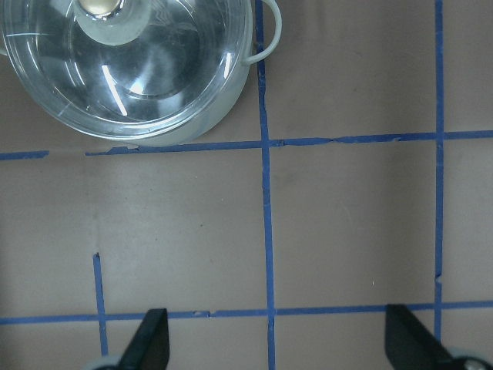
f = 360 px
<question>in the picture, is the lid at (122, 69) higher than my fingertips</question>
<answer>yes</answer>
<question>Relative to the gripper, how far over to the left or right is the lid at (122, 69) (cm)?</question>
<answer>16.8 left</answer>
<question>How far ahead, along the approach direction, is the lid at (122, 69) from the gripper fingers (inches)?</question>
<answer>11.6</answer>
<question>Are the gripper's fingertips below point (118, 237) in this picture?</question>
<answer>yes</answer>
